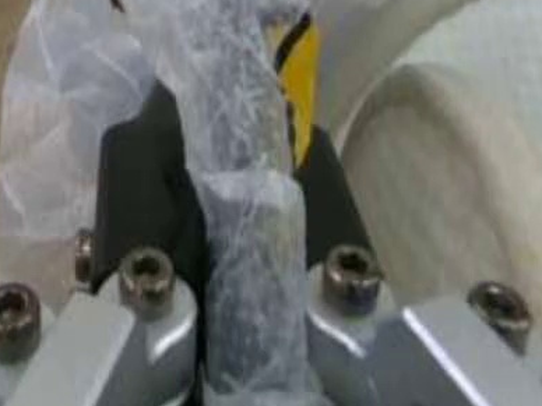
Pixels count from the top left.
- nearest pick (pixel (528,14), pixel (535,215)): pixel (535,215)
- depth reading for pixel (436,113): 0.15 meters
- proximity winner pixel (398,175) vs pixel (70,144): pixel (70,144)
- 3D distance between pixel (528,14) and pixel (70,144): 0.11 meters
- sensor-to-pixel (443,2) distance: 0.16 meters
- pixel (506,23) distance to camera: 0.17 meters
